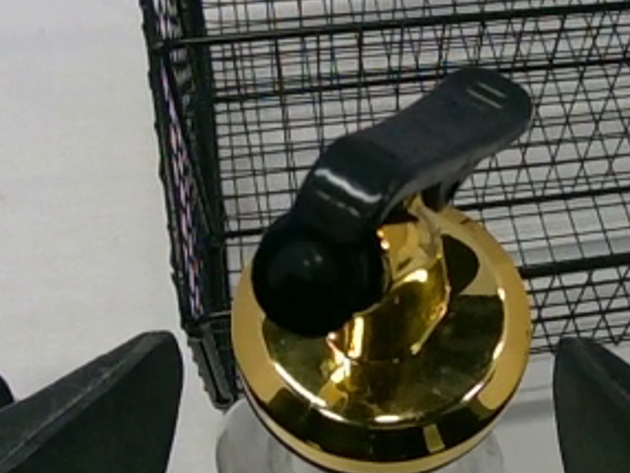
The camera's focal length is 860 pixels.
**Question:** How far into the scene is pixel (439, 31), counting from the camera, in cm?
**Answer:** 46.4

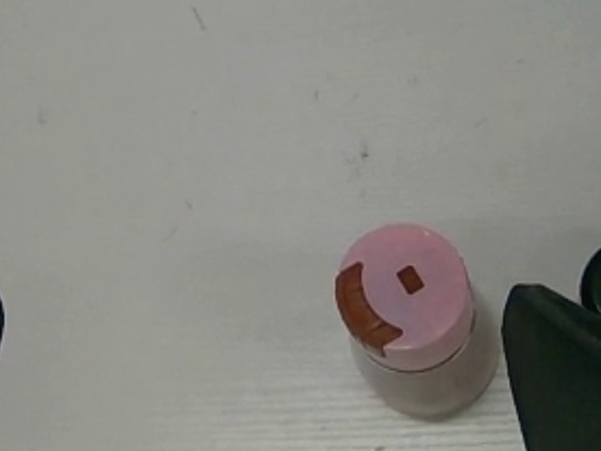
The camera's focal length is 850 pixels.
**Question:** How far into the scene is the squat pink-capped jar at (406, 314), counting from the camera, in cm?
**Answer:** 29.2

